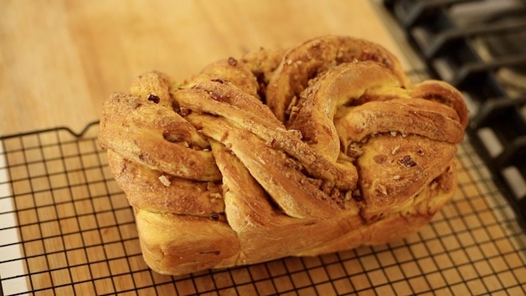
Q1. Estimate the golden brown crust at pixel [282, 154]'s real width, not how big it looks in the image. Reply in plain English.
A1. That'd be about 128 mm.

Q2. Can you estimate how long the golden brown crust at pixel [282, 154] is? Reply in plain English.
A2. About 220 mm, I think.

